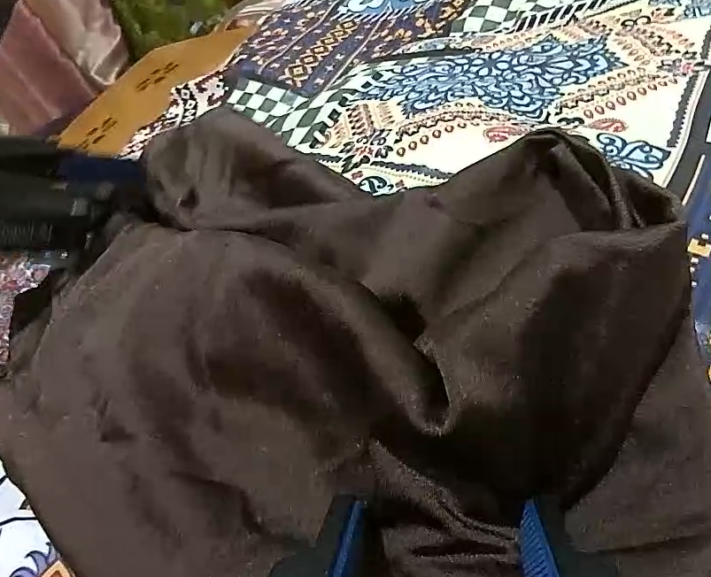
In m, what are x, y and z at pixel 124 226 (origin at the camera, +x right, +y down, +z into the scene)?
(-0.094, -0.028, 0.208)

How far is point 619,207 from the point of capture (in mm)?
118

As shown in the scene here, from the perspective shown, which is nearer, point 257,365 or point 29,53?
point 257,365

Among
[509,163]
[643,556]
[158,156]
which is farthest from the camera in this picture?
[158,156]

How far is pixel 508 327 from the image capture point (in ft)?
0.34

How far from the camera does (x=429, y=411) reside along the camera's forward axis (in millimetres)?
109

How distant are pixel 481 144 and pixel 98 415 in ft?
0.52

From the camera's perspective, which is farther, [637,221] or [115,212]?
[115,212]

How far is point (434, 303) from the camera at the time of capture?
127mm

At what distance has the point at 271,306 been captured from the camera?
0.13 m

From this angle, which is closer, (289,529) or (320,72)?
(289,529)

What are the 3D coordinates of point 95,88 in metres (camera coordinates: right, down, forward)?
(-0.870, -0.687, 1.585)

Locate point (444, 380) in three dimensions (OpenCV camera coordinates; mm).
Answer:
(18, 19, 110)

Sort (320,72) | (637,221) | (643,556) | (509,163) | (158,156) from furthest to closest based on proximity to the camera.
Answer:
1. (320,72)
2. (158,156)
3. (509,163)
4. (637,221)
5. (643,556)

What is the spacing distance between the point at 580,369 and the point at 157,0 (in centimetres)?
173.8

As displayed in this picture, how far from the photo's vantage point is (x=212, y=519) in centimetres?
12.5

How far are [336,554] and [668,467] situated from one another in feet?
0.24

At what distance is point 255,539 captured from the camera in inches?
4.73

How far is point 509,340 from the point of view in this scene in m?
0.10

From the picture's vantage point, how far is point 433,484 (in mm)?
108

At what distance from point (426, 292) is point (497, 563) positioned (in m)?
0.06

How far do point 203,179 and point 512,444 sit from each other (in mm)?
164

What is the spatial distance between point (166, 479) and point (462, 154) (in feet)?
0.48
